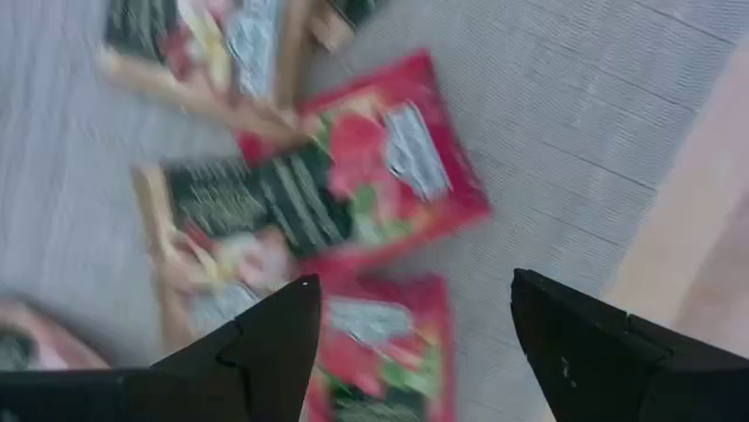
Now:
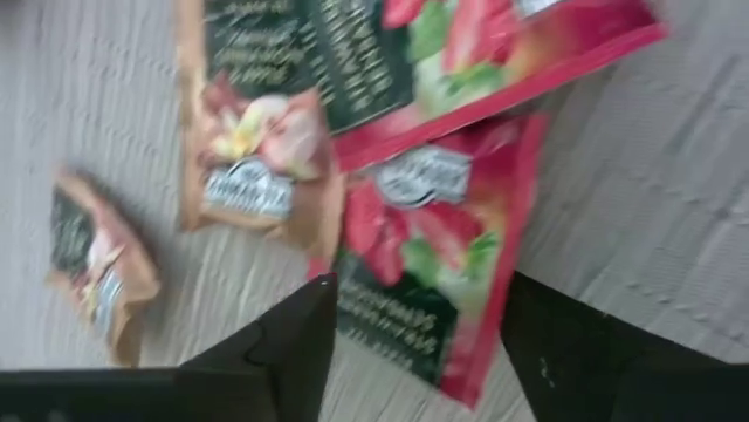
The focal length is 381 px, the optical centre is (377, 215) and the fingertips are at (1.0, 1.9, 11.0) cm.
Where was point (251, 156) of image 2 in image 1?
[231, 283]
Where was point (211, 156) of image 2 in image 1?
[191, 286]
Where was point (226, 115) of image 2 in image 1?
[202, 254]
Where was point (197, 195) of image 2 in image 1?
[181, 316]
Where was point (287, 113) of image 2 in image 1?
[260, 249]
